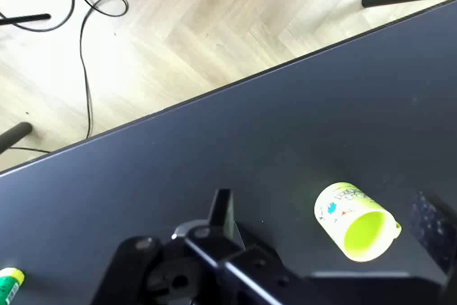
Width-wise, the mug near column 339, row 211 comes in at 3 inches.
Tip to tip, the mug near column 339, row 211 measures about 5 inches.
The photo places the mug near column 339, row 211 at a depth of 19 inches.
